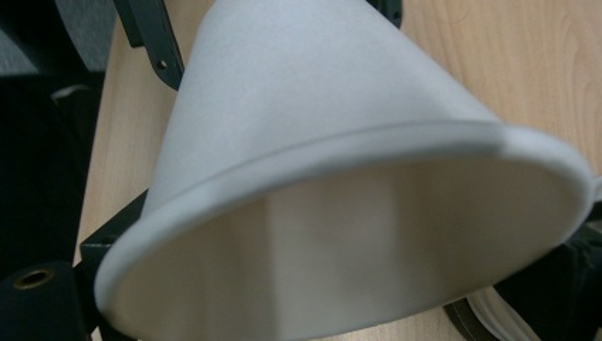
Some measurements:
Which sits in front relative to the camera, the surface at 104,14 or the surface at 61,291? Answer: the surface at 61,291
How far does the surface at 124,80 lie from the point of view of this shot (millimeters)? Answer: 210mm
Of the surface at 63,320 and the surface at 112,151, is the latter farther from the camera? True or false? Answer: true
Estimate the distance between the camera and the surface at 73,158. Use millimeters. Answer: 278mm
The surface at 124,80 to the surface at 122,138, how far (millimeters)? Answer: 43mm
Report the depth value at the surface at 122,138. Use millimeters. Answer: 197mm
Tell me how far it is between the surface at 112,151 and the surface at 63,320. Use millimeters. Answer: 175mm
